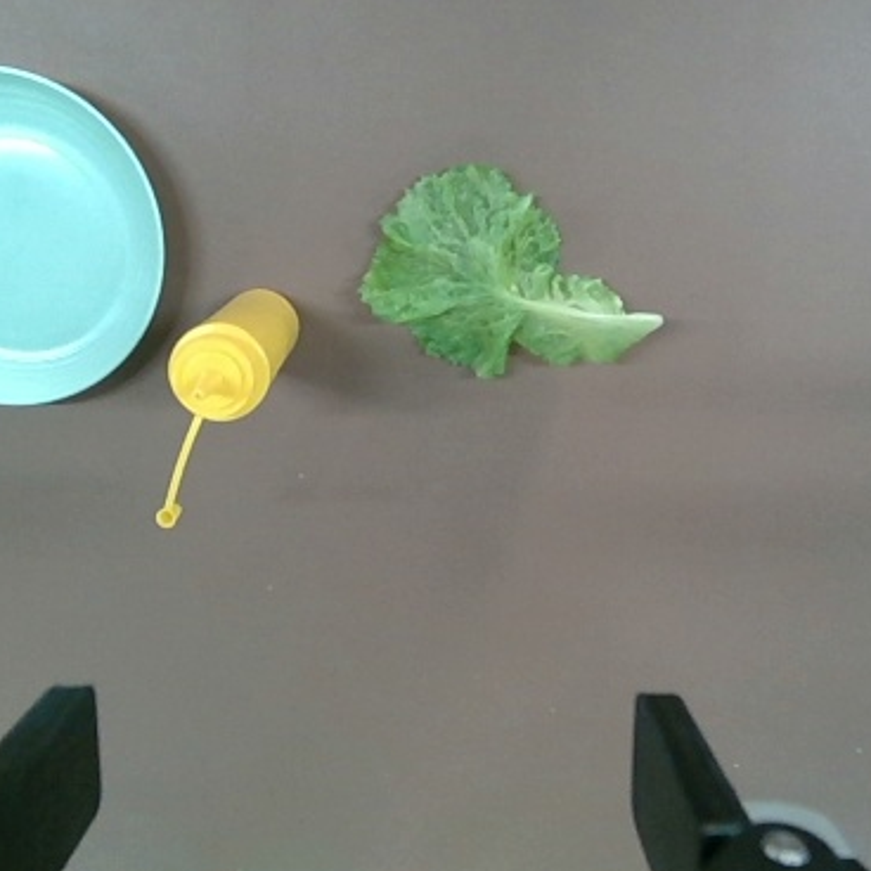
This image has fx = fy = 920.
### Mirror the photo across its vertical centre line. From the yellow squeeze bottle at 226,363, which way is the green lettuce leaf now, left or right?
left

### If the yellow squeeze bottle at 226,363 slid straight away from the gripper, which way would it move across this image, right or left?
left

